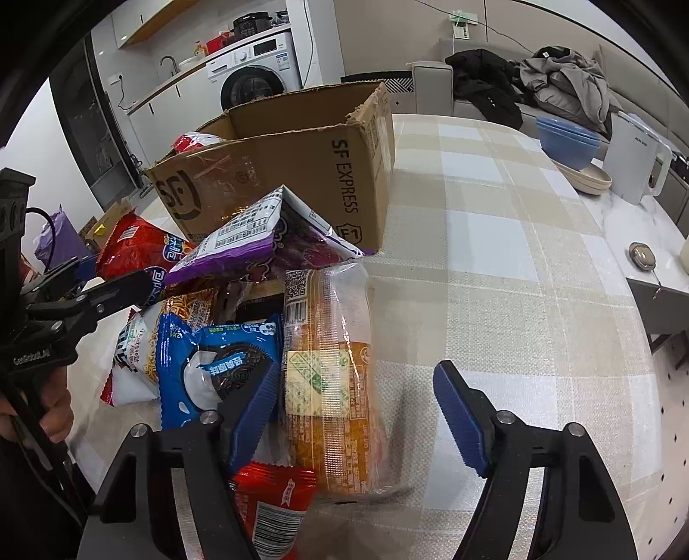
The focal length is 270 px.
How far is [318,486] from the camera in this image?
92mm

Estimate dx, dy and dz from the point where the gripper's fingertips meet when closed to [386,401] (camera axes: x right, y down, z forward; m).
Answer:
(0.016, 0.020, 0.009)

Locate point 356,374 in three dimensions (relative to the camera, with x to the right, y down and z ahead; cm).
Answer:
(0.0, 3.3, 11.2)

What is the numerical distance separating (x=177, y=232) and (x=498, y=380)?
38.5 cm

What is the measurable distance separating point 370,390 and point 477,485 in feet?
0.264

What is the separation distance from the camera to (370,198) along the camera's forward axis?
0.165m

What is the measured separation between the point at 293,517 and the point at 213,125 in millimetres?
368

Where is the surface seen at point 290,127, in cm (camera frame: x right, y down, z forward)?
(-7.9, -20.6, 26.3)

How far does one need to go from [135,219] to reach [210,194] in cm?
6.7

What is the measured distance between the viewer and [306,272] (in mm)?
137

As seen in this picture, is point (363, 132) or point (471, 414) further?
point (363, 132)

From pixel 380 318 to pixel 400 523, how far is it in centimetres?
12.6

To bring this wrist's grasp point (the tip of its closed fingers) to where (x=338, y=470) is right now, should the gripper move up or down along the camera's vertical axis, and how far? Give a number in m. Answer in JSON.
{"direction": "down", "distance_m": 0.037}

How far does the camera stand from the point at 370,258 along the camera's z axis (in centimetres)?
20.5

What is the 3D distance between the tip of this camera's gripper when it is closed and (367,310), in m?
0.031

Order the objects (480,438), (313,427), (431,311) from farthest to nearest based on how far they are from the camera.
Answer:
1. (431,311)
2. (313,427)
3. (480,438)

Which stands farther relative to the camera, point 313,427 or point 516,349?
point 516,349

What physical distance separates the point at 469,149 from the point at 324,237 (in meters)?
0.319

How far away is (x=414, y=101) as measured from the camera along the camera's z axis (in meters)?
1.597

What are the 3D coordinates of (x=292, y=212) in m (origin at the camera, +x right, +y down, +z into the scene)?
(-0.035, -0.047, 0.136)

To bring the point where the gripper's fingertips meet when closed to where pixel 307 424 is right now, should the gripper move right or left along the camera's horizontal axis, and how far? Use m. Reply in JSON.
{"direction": "left", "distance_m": 0.022}

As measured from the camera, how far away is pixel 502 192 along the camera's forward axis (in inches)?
9.79

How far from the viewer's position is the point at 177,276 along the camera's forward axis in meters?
0.130

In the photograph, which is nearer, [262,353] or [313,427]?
[313,427]

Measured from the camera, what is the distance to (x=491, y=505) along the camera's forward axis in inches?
1.59

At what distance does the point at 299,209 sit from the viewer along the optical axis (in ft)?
0.442

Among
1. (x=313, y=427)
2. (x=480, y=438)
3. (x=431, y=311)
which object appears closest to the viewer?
(x=480, y=438)
